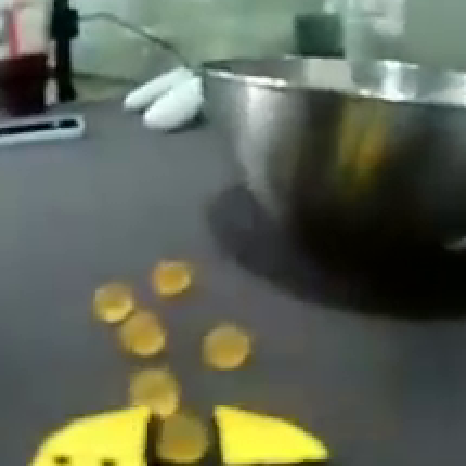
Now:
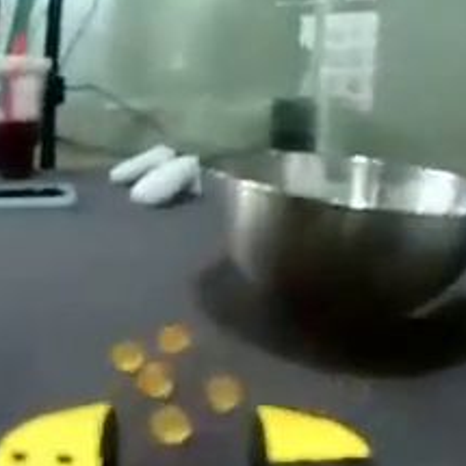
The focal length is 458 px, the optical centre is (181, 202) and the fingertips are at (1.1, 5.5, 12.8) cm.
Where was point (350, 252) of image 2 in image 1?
[380, 163]
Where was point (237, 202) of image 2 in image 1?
[245, 105]
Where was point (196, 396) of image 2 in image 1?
[193, 352]
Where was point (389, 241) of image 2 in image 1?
[428, 146]
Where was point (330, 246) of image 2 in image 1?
[357, 155]
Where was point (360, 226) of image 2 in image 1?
[393, 126]
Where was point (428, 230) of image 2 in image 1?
out of view
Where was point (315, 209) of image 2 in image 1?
[338, 104]
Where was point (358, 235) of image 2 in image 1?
[390, 138]
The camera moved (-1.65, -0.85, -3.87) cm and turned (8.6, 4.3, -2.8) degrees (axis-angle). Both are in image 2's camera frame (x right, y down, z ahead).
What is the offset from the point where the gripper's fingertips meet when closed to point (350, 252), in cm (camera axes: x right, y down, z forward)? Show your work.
Match in image 1: (380, 163)
Lens distortion: too large to triangulate
Depth ~ 18.6 cm
Right of the camera ~ 7.2 cm
Down from the camera ~ 2.2 cm
Offset = (right, down, depth) - fingertips = (7.2, 2.2, 18.6) - (1.1, 5.5, 12.8) = (6.1, -3.3, 5.8) cm
Would closing now pinch that exact spot? no
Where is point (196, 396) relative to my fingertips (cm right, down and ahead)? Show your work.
Match in image 1: (193, 352)
Lens distortion: large, but it mostly cancels out here
With the camera's turn undone = (193, 352) rotated by (-8.6, -4.3, 2.8) degrees = (149, 433)
Disparity in x = 149 - 196 = -47 px
Pixels from centre = 149 - 181 = -32 px
Depth = (focal length * move right - pixels from centre * move ahead) / disparity = (458 * (-1.65) - (-32) * (-3.87)) / (-47) = (-755.7 - 123.84) / (-47) = -879.54 / (-47) = 18.7 cm
Right of the camera ~ 0.7 cm
Down from the camera ~ 8.5 cm
Offset = (right, down, depth) - fingertips = (0.7, 8.5, 18.7) - (1.1, 5.5, 12.8) = (-0.4, 3.0, 5.9) cm
Would closing now pinch that exact spot? no
